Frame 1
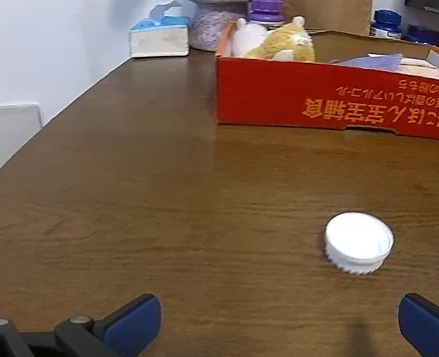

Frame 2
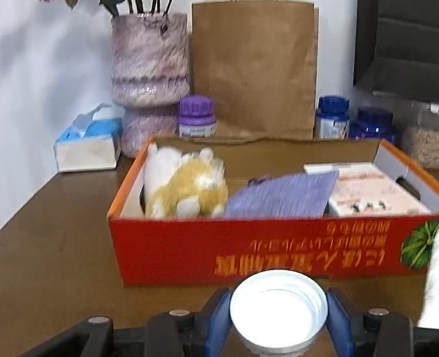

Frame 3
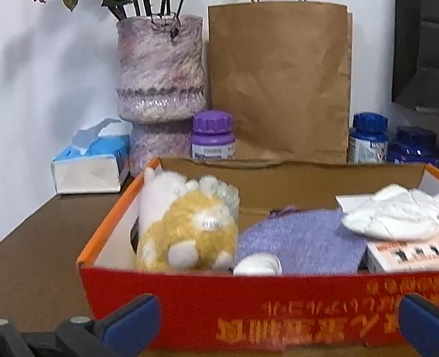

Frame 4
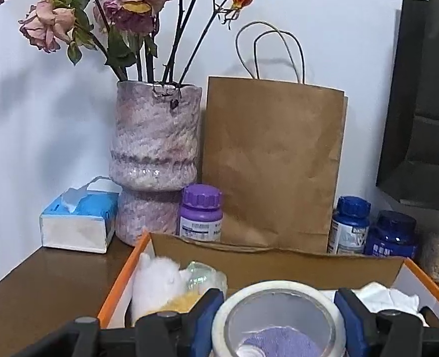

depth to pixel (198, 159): 23.1in
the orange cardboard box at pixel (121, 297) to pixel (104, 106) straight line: 16.0in
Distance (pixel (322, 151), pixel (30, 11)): 17.3in
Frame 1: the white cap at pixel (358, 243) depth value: 7.9in
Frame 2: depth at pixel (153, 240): 11.7in
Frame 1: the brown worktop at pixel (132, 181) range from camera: 11.4in
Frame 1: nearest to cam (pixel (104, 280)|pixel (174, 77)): pixel (104, 280)
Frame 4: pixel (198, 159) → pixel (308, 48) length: 9.7in
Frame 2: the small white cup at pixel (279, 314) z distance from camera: 5.1in
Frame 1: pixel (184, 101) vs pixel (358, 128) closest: pixel (358, 128)
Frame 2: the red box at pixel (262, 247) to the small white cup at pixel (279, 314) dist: 6.7in
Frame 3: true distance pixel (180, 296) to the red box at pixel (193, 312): 0.6in
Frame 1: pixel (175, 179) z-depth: 11.4in
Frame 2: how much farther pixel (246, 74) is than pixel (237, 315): 17.9in
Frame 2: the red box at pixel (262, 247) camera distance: 11.8in
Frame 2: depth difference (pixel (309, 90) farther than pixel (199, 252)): 11.4in
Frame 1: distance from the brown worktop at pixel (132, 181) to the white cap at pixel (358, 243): 7.0in
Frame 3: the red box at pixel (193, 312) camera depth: 8.6in
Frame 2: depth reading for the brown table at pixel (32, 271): 13.4in
